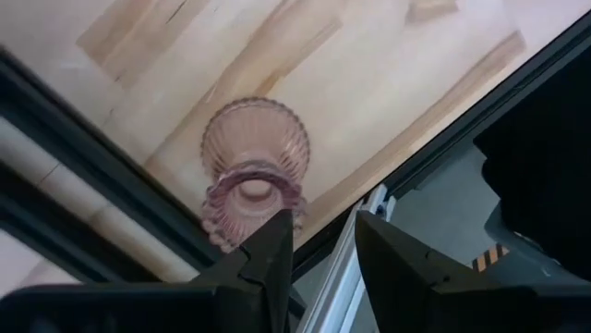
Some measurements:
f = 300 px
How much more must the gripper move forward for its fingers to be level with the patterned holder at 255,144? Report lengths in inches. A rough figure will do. 4 in more.
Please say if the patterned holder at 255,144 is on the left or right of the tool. I'd say left.
